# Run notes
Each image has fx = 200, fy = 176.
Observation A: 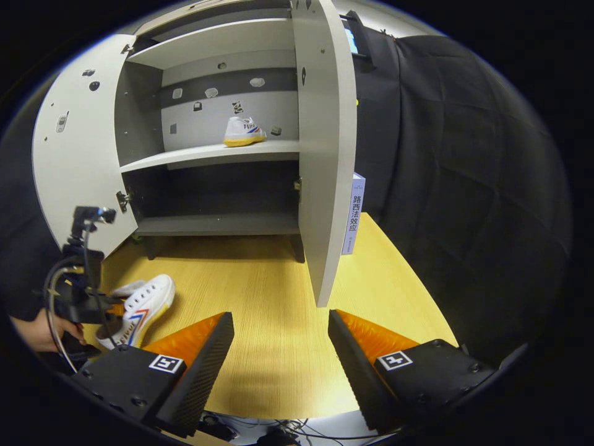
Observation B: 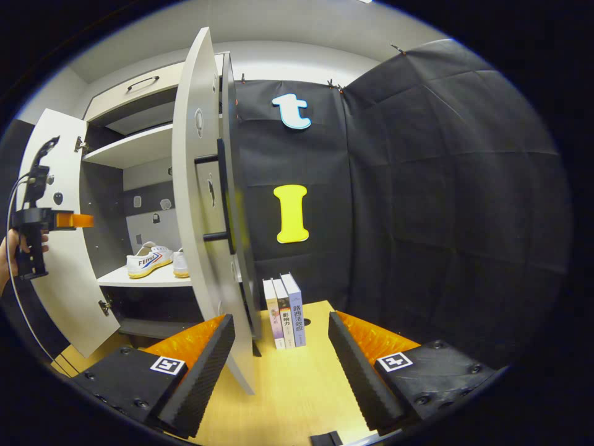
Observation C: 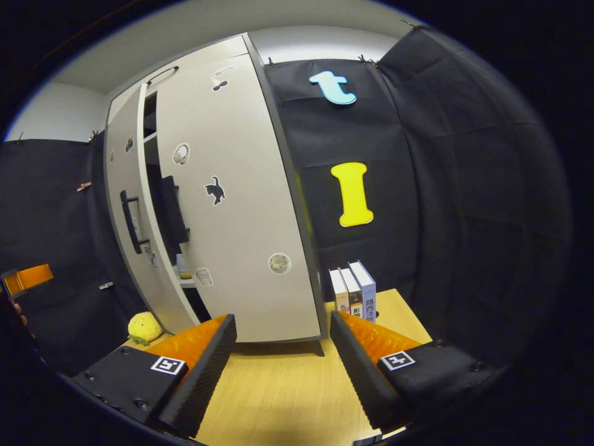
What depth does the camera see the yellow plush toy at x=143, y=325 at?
Roughly 49.8 centimeters.
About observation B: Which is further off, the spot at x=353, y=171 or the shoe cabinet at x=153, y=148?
It's the spot at x=353, y=171.
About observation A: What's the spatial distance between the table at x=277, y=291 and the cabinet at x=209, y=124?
Just about 63.6 centimeters.
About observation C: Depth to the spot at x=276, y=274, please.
Looks like 36.8 centimeters.
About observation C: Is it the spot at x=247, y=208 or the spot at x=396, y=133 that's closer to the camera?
That's the spot at x=247, y=208.
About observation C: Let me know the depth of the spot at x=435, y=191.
70.5 centimeters from the camera.
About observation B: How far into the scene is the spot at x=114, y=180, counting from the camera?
Approximately 49.4 centimeters.
